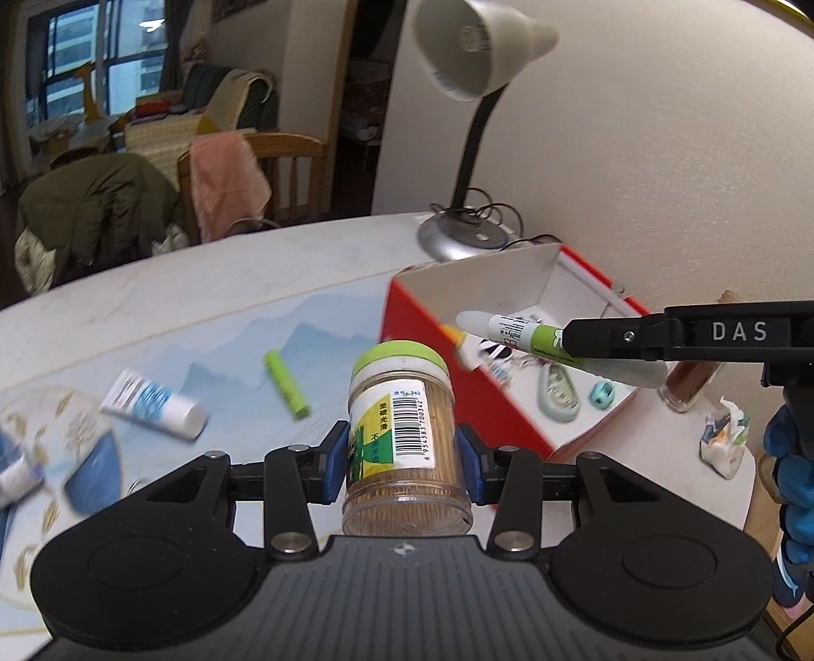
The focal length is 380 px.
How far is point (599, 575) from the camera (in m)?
0.046
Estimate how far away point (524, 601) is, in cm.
4.5
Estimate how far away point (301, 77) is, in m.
1.628
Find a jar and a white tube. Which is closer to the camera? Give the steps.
Jar: at (405, 476), depth ≈ 10.9 cm
White tube: at (137, 398), depth ≈ 29.9 cm
Compare the depths: 10.9 < 29.9
Closer to the camera: jar
